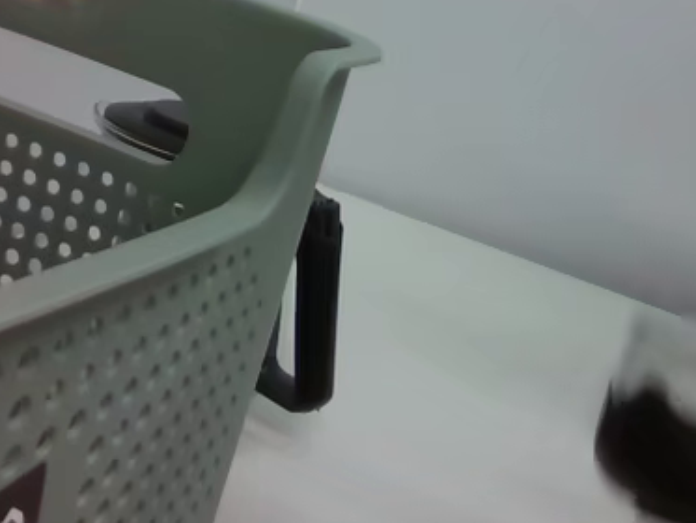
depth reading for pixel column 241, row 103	359 millimetres
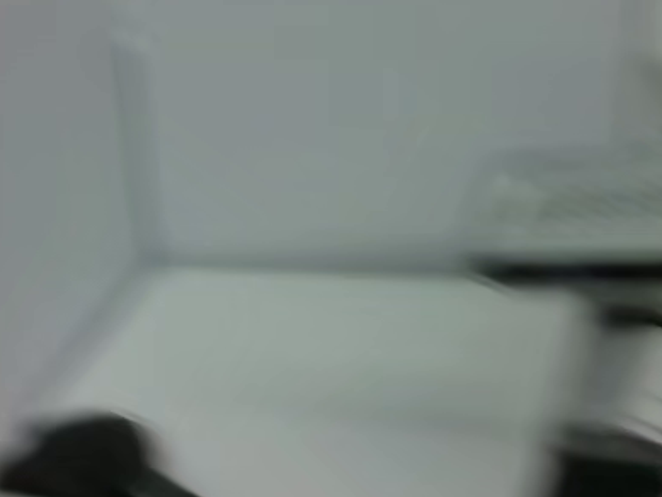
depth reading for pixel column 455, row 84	768 millimetres
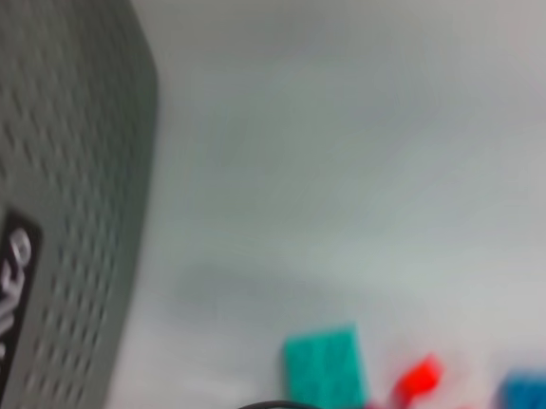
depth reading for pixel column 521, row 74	304 millimetres
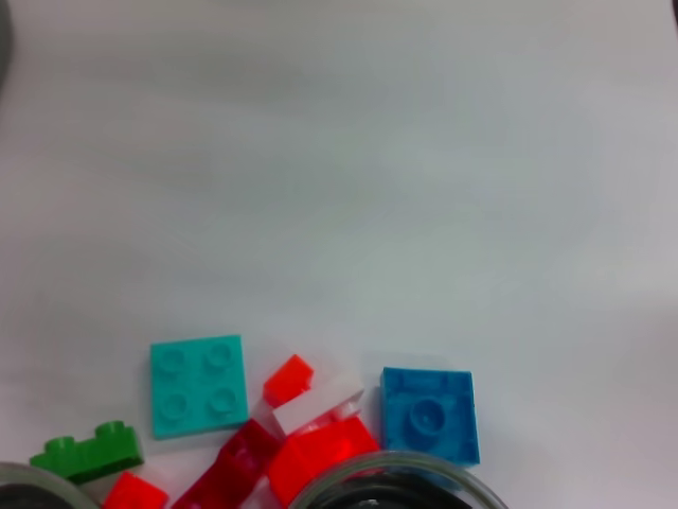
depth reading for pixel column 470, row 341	243 millimetres
